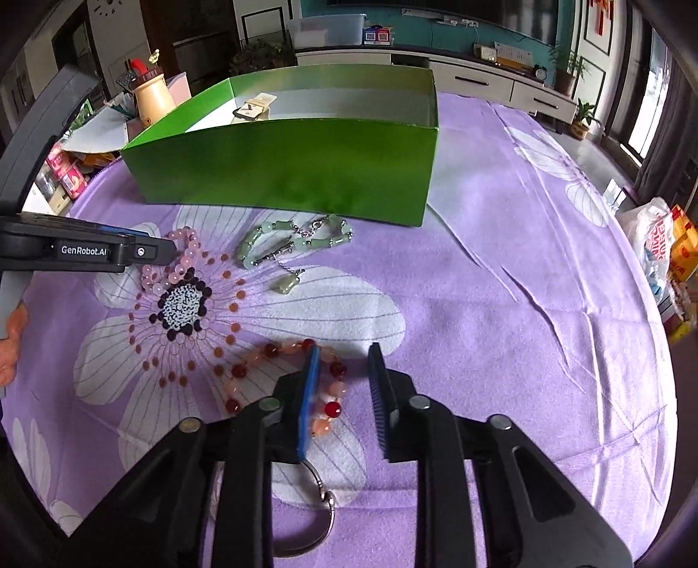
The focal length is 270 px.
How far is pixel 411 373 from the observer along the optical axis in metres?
0.125

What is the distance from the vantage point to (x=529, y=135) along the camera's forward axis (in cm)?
28.7

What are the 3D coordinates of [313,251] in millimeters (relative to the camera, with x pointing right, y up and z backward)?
(-21, 22, -172)

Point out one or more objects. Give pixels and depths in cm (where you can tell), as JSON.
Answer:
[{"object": "cloth", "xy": [523, 284], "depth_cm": 14.9}, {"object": "metal ring", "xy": [314, 516]}, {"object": "pink bead bracelet", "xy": [179, 269]}, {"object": "green box", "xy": [288, 171], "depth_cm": 16.2}, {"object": "jade bracelet", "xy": [296, 243]}]

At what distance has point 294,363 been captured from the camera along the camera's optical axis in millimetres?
131

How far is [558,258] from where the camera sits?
0.159 meters

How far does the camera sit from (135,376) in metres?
0.125

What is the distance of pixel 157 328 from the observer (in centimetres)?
14.4

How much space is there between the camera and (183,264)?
0.173 m

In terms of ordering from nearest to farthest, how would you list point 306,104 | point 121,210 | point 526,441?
point 526,441 → point 121,210 → point 306,104

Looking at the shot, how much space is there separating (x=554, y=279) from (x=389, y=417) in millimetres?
162

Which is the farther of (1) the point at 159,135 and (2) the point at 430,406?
(1) the point at 159,135

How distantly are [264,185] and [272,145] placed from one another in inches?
1.44

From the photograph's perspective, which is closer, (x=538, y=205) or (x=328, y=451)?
(x=328, y=451)

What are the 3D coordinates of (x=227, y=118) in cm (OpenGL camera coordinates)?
(-16.9, 23.8, -30.5)

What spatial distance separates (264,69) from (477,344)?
2078 millimetres

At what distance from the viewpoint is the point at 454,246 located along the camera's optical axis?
0.168 meters

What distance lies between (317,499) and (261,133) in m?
0.198
